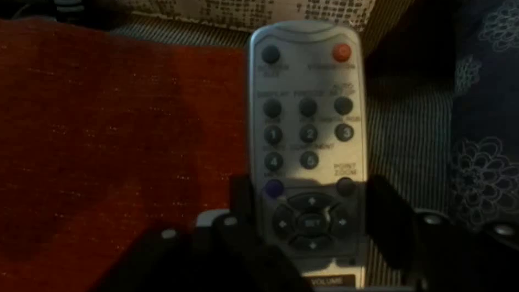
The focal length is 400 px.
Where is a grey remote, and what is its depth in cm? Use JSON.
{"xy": [307, 80], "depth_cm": 15.5}
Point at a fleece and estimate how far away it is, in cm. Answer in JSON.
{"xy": [47, 144], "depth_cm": 36.2}
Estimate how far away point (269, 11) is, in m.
0.476
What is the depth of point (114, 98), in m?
0.392
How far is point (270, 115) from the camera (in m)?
0.154
